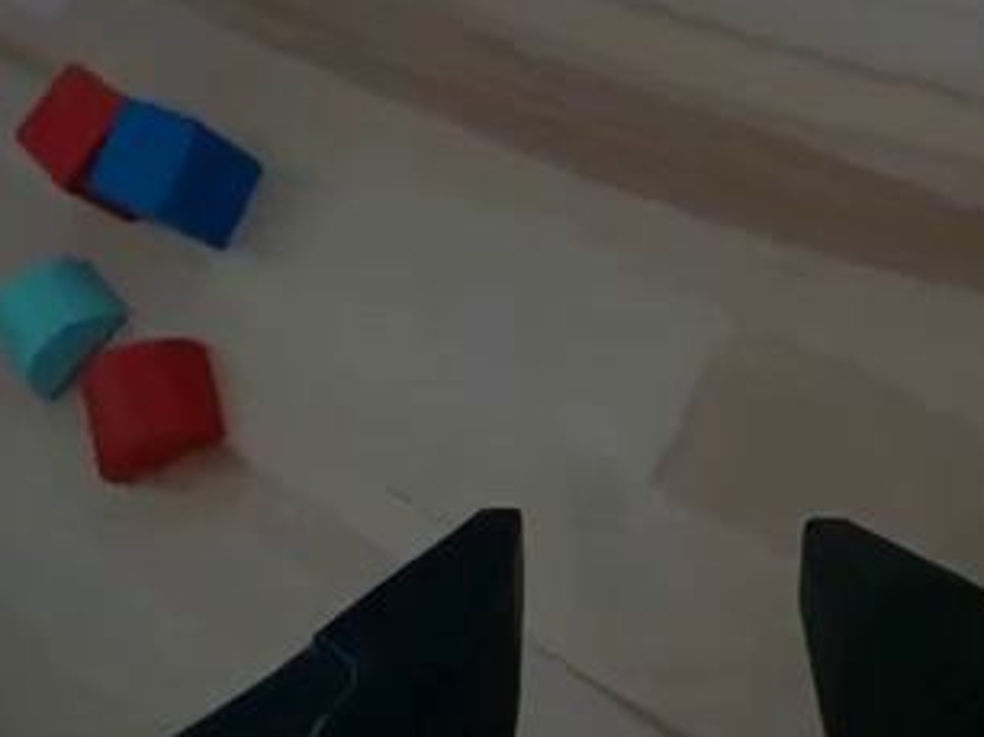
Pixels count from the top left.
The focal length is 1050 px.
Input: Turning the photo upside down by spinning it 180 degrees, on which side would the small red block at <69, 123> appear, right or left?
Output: Right.
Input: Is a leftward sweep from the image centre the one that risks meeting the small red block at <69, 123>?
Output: Yes.
